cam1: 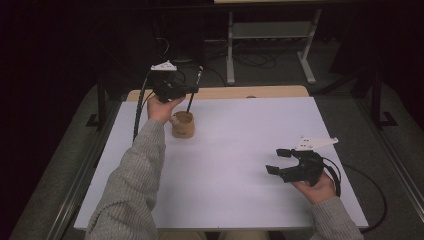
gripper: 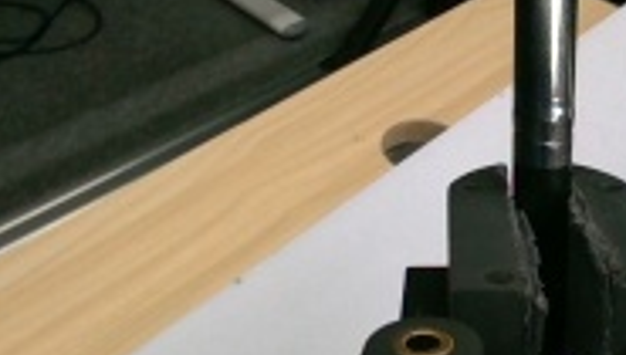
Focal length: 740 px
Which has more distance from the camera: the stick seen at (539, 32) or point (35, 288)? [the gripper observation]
point (35, 288)

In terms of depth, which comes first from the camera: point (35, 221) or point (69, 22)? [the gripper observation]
point (35, 221)

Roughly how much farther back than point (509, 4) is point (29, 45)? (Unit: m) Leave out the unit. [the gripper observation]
1.11

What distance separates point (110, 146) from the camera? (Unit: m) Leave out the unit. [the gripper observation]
1.45

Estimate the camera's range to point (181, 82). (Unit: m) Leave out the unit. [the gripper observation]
1.60

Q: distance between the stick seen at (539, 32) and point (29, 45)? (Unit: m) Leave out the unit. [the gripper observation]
1.70

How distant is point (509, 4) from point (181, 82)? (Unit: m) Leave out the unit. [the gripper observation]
1.12

